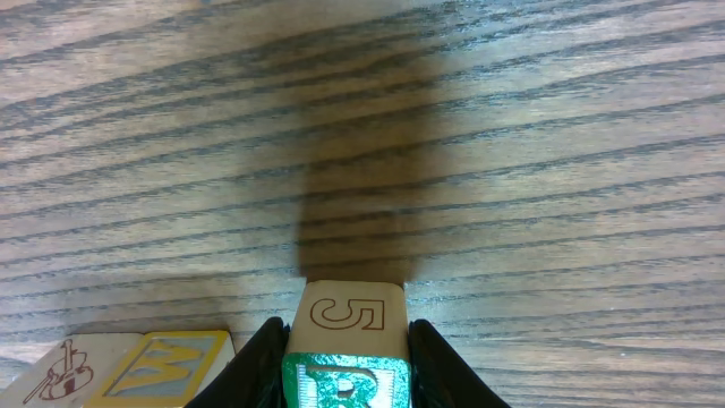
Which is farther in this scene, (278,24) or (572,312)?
(572,312)

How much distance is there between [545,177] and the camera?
0.097m

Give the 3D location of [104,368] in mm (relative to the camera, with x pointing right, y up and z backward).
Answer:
(-75, -49, -108)

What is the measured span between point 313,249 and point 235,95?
0.047m

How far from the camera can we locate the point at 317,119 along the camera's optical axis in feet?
0.312

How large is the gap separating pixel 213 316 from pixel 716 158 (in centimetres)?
14.8

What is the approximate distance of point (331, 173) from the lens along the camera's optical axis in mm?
100

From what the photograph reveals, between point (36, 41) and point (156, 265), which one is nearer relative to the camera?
point (36, 41)

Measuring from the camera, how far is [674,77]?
0.284 ft

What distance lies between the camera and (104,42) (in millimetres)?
91

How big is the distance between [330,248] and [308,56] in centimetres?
5.3

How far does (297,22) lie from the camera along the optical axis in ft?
0.286

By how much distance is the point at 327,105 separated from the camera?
9.4 centimetres

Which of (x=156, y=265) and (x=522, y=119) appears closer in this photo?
(x=522, y=119)

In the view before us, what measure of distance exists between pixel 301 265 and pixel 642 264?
98 millimetres

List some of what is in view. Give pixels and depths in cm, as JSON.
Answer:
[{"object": "cube", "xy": [344, 315], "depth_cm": 9.6}]

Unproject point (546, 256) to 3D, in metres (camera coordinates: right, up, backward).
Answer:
(0.054, -0.016, -0.104)

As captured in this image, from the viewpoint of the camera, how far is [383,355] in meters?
0.084
